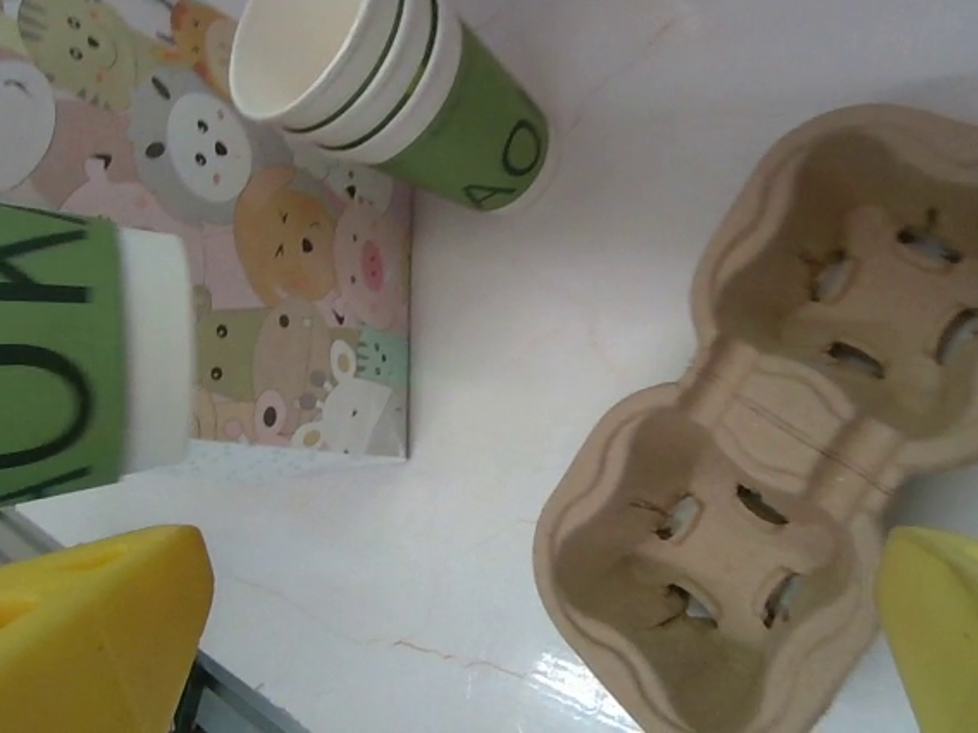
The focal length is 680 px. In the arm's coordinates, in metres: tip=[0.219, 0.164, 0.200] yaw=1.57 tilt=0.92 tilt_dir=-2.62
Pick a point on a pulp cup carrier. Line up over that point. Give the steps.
Pulp cup carrier: at (813, 424)
Where the gripper would land: (816, 539)
Offset right in the image ≈ 0.011 m
Offset up in the image ≈ 0.034 m
Image right, in the arm's axes = (cos(yaw), sin(yaw)) = (cos(1.57), sin(1.57)) = (0.001, 1.000)
Image up, in the arm's axes = (-sin(yaw), cos(yaw)) = (-1.000, 0.001)
Move = offset right × image right + offset up × image up = 0.011 × (0.001, 1.000) + 0.034 × (-1.000, 0.001) = (-0.034, 0.011) m
Goal = tip + move = (0.219, 0.164) + (-0.034, 0.011) = (0.185, 0.175) m
Distance to move = √((-0.034)² + 0.011²) = 0.036 m
Lined up to begin with (within 0.02 m)? 0.036 ≥ 0.02, so no
